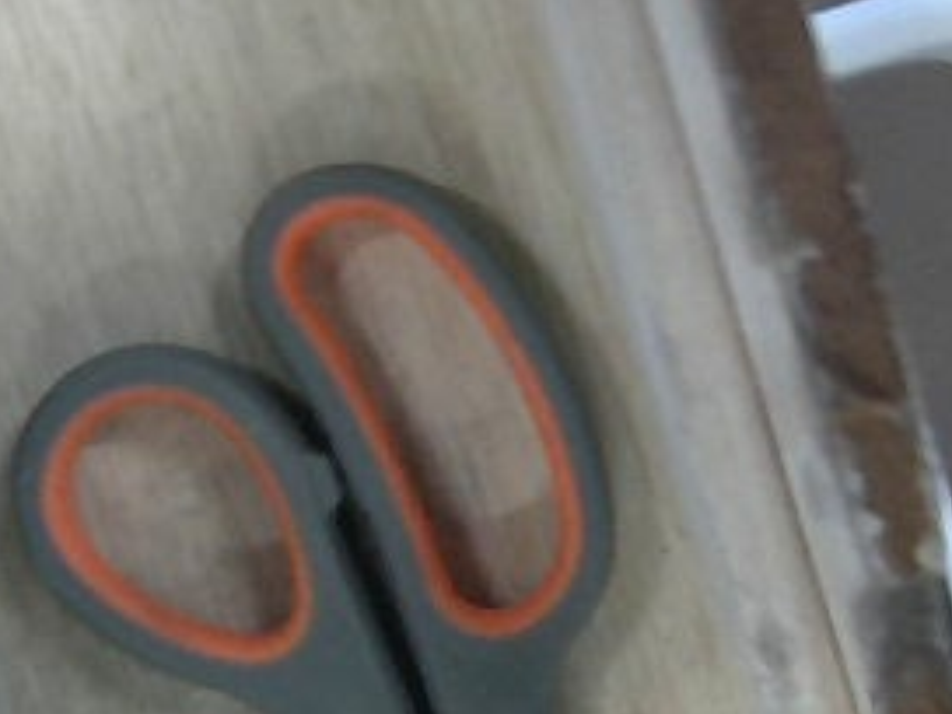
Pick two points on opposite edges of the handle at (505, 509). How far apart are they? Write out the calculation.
Actual span ≈ 3.3 cm
Edges: (380, 563), (599, 470)
Apparent span = √((599 - 380)² + (563 - 470)²) = 238 px
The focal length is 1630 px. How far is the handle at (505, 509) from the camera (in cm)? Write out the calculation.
Depth = focal length · actual span / apparent span = 1630 · 3.3 / 238 = 22.6 cm
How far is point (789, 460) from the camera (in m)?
0.180
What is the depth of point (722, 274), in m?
0.177
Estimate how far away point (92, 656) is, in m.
0.234
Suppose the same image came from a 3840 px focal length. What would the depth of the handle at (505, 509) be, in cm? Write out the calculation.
Depth = focal length · actual span / apparent span = 3840 · 3.3 / 238 = 53.2 cm
